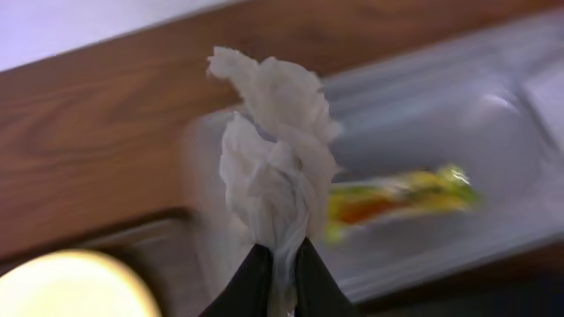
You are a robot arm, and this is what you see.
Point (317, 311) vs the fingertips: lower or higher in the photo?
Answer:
lower
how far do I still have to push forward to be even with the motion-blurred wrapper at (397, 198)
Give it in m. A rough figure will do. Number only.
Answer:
0.14
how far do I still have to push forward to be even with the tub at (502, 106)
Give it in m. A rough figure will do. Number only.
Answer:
0.22
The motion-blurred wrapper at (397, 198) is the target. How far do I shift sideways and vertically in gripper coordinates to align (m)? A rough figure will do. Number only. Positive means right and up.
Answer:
+0.10, -0.07
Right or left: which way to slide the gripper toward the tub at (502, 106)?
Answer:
right
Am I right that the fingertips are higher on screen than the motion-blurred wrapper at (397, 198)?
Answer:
no
